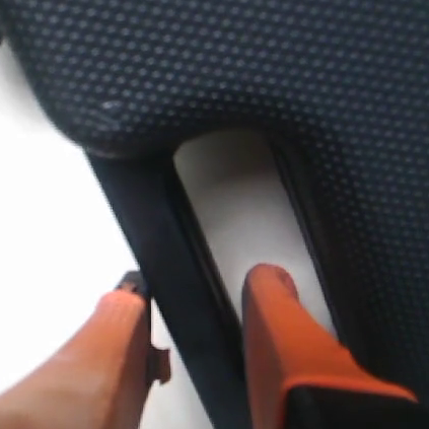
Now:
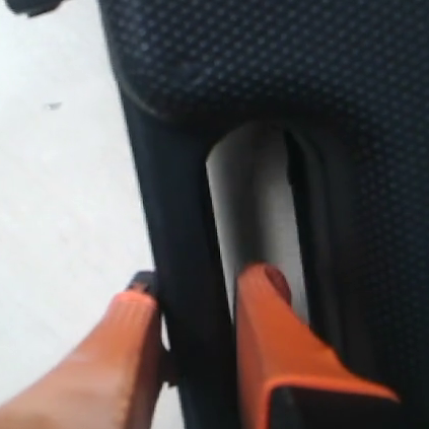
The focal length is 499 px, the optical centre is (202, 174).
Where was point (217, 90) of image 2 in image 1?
moved
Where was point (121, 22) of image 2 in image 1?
moved
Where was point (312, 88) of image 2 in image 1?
moved
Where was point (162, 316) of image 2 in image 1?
on the gripper
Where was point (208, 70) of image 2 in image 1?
moved
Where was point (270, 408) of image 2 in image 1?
on the gripper
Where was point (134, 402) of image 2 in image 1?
on the gripper
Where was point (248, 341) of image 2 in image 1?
on the gripper
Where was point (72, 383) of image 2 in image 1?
on the gripper
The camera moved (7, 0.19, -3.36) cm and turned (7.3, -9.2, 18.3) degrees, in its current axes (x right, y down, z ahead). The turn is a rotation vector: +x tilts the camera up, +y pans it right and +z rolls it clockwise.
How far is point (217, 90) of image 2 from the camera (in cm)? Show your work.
In image 1: it moved, so can't triangulate
Estimated depth ≈ 9.5 cm
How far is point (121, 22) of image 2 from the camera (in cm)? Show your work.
In image 1: it moved, so can't triangulate
Estimated depth ≈ 9.5 cm
